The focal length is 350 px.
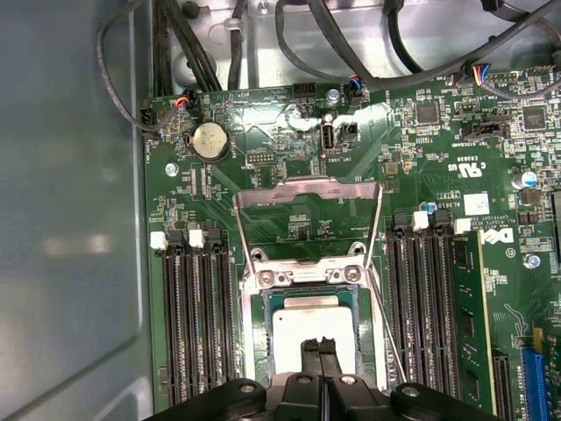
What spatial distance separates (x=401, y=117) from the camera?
0.635 ft

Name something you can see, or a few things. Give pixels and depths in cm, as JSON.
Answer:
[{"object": "cpu cover", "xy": [307, 186], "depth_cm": 18.6}]

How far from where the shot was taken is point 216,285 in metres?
0.192

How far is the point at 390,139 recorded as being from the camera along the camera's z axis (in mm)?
193

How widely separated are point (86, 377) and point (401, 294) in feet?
0.501

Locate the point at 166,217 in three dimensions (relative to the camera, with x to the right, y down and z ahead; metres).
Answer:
(-0.064, 0.000, 0.197)

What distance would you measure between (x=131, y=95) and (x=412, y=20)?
0.173 m

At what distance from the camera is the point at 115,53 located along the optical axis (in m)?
0.177

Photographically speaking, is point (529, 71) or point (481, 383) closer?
point (481, 383)

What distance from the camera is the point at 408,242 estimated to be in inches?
7.27

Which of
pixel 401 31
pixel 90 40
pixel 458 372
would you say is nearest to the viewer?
pixel 90 40

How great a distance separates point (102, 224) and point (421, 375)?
178mm

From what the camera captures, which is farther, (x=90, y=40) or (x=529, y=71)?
(x=529, y=71)

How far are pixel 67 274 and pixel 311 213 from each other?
11.9 centimetres

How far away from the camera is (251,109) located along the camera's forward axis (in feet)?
0.651

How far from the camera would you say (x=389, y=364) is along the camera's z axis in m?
0.185

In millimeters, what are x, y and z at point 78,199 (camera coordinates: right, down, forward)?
(-82, -7, 142)

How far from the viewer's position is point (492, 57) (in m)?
0.204
